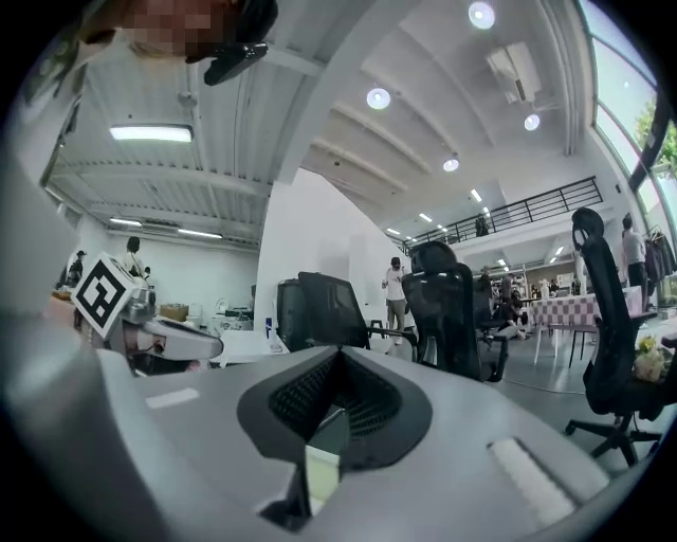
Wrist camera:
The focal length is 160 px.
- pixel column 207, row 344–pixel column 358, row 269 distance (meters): 2.3
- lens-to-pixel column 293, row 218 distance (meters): 2.2
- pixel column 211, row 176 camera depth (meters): 1.8
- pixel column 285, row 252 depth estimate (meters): 1.9
